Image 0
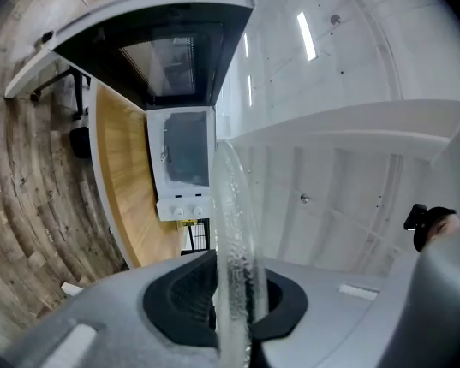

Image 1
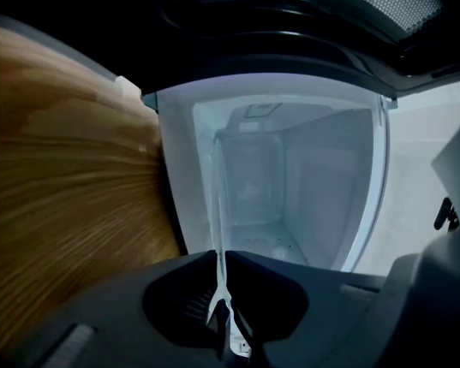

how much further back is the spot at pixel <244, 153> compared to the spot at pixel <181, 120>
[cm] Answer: ~26.6 centimetres
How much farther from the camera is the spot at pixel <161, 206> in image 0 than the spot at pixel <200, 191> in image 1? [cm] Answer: 34.9 centimetres
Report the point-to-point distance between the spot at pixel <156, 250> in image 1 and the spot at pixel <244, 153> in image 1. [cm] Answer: ~31.9 centimetres
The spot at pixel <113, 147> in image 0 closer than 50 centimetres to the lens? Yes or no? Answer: yes
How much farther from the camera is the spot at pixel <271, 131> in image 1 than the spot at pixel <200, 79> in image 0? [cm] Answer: 9.5 centimetres
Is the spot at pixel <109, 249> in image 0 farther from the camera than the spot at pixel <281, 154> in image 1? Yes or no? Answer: yes
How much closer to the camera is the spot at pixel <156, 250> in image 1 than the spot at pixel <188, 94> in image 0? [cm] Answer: 22.3 centimetres
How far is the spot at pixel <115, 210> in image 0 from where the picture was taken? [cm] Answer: ~23.4 centimetres
